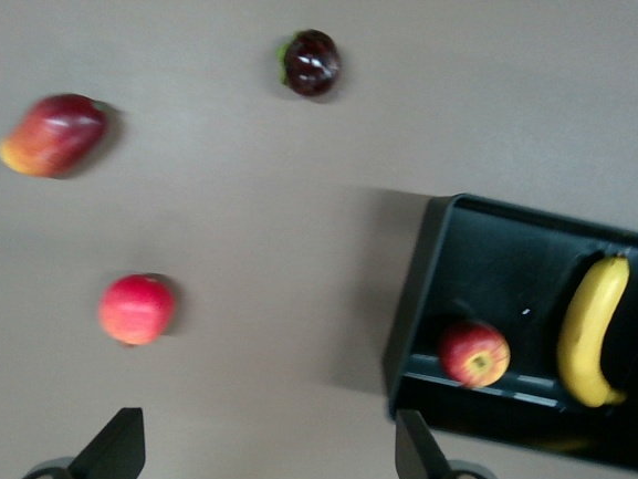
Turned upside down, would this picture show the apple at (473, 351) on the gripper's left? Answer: Yes
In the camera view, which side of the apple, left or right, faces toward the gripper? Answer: Left
